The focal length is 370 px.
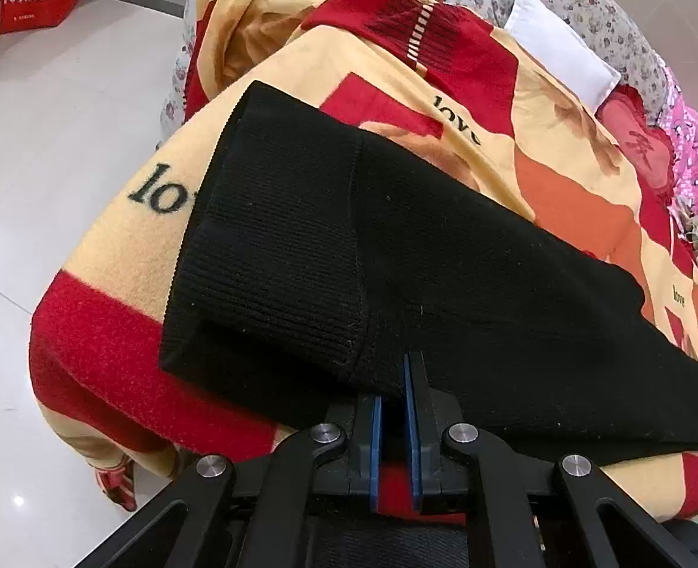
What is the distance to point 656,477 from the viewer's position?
18.0 centimetres

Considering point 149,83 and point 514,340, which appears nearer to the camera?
point 514,340

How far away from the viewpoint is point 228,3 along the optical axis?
1.103 feet

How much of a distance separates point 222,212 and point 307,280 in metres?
0.037

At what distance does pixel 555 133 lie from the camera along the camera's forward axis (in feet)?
1.184

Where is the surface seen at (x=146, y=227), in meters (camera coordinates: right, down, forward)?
(-0.079, -0.021, 0.125)

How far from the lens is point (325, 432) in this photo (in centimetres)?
8.0

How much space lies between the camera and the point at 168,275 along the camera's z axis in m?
0.121

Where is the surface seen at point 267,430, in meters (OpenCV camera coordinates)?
(-0.028, 0.048, 0.112)

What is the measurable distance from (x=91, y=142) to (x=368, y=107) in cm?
82.3

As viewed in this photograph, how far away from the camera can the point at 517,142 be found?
0.333 metres

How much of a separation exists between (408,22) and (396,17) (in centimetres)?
1.4

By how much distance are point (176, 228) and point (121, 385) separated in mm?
62

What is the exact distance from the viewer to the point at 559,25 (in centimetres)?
69.8

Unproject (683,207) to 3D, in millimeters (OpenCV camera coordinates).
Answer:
(1185, -272, 882)

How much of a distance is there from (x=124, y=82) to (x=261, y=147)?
1.073m

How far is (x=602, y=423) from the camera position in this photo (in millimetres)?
156

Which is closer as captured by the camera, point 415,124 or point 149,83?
point 415,124

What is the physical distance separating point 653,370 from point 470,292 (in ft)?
0.622

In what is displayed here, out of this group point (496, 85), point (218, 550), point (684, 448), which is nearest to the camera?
point (218, 550)

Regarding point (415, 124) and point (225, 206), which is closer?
point (225, 206)

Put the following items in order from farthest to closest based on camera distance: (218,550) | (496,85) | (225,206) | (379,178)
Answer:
(496,85), (379,178), (225,206), (218,550)

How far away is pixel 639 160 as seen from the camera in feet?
2.648
